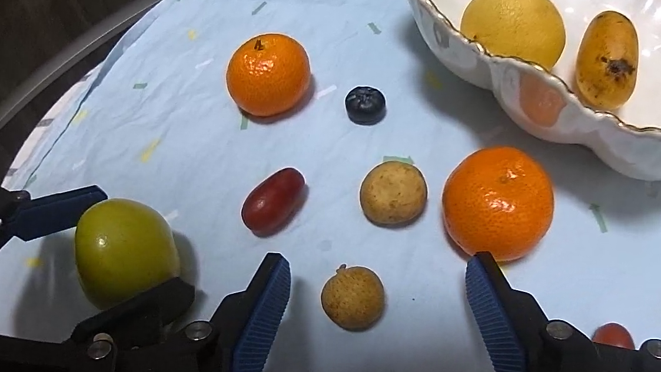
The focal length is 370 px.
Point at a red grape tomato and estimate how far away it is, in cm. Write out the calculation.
Position in the image: (272, 200)
Endpoints: (259, 185), (292, 218)
Size in the image = √((292 - 259)² + (218 - 185)²) = 47 px
Real size ≈ 2.0 cm
Depth = focal length · real size / size in the image = 370 · 2.0 / 47 = 15.7 cm
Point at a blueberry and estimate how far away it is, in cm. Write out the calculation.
Position in the image: (365, 105)
Endpoints: (345, 105), (385, 105)
Size in the image = 385 - 345 = 40 px
Real size ≈ 2.1 cm
Depth = focal length · real size / size in the image = 370 · 2.1 / 40 = 19.4 cm
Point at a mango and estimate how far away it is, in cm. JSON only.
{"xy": [605, 67], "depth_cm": 15.0}
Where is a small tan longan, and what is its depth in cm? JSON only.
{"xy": [353, 297], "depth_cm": 11.8}
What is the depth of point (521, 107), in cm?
13.6
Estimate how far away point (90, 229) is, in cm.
10.3
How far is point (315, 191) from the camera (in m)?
0.164
